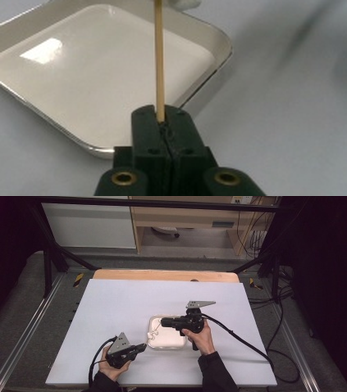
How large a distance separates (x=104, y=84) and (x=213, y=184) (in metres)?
0.153

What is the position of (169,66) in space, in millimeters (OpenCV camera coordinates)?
(-4, -24, 233)

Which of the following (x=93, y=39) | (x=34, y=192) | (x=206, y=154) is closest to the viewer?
(x=206, y=154)

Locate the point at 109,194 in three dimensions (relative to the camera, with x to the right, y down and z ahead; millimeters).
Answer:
(-14, 21, 63)

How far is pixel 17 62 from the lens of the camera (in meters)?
0.209

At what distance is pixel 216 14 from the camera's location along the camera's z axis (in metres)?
0.303

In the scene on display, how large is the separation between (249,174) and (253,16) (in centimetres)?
18.4

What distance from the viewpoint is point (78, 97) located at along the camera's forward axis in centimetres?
19.6

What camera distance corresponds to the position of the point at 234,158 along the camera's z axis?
0.607ft

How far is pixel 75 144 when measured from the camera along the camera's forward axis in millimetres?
171

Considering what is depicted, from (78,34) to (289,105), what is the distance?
172 mm

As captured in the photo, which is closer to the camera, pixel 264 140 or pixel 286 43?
pixel 264 140

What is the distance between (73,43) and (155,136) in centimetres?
17.3

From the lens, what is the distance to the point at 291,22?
12.24 inches

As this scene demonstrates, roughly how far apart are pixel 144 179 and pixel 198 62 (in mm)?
181

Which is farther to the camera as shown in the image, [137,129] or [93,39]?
[93,39]

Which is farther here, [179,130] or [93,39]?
[93,39]

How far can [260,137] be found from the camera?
7.89 inches

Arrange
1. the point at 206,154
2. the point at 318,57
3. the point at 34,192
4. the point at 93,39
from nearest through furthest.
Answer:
the point at 206,154 < the point at 34,192 < the point at 93,39 < the point at 318,57

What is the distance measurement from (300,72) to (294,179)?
105mm

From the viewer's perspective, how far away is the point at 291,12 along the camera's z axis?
324 mm

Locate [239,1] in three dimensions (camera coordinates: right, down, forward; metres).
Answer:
(0.066, -0.098, 0.327)

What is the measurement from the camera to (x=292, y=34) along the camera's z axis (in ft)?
0.971
